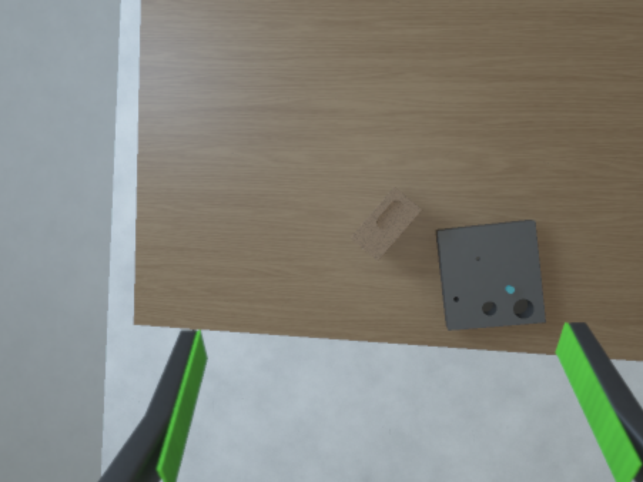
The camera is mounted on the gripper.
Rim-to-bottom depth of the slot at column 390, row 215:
0.5 cm
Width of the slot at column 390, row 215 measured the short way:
1.4 cm
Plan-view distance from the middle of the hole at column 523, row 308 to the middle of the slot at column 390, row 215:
15.9 cm
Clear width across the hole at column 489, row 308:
1.4 cm
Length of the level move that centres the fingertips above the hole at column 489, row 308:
12.3 cm
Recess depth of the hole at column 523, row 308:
2.2 cm
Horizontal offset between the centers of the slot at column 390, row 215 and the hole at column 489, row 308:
13.4 cm
